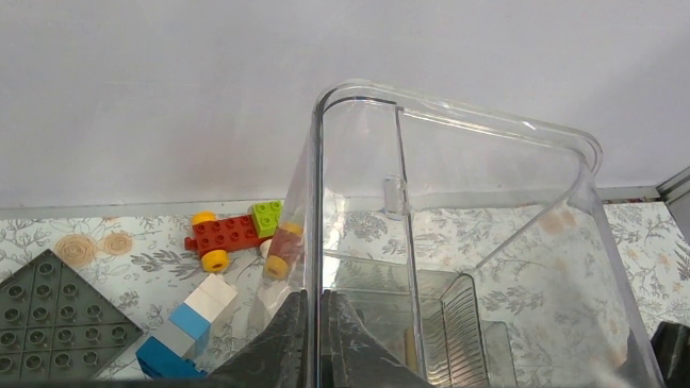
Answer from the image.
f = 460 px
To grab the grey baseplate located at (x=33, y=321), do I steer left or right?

left

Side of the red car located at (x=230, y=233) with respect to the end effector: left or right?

left

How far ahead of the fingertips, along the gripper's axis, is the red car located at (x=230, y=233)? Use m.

0.240 m

